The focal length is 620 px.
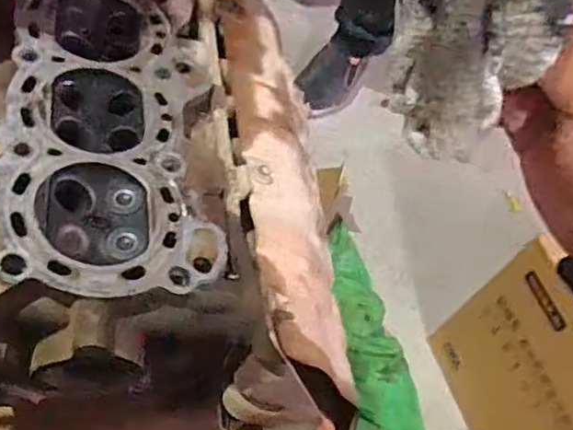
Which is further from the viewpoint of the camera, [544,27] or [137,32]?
[137,32]

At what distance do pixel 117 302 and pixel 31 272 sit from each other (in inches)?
1.89

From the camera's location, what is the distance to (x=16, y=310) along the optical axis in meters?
0.31

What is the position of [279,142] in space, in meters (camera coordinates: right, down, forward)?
(-0.009, -0.048, 0.443)

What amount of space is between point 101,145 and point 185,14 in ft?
0.49

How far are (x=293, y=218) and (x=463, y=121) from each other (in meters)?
0.19

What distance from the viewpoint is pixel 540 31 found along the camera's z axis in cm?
23.3

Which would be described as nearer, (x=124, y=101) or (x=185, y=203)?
(x=185, y=203)

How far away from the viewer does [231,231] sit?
0.38 meters

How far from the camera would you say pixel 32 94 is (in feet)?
1.24

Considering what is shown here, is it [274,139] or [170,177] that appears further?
[274,139]

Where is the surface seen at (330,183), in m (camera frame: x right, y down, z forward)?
(0.067, -0.051, 1.151)

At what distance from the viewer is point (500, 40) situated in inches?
9.24

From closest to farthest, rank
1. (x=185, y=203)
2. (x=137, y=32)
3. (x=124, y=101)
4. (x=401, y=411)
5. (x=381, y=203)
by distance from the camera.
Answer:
(x=185, y=203) → (x=124, y=101) → (x=137, y=32) → (x=401, y=411) → (x=381, y=203)

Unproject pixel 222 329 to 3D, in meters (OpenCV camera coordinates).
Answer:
(-0.038, 0.065, 0.349)

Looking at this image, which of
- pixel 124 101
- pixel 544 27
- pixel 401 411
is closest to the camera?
pixel 544 27

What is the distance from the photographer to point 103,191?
36.2 cm

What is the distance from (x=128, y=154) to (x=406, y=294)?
2.907ft

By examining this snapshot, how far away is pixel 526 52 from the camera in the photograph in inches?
9.34

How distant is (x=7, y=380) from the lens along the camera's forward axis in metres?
0.35

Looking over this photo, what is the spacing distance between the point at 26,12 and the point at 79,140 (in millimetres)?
114

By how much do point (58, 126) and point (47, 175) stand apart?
1.63 inches

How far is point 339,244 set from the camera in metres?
1.17
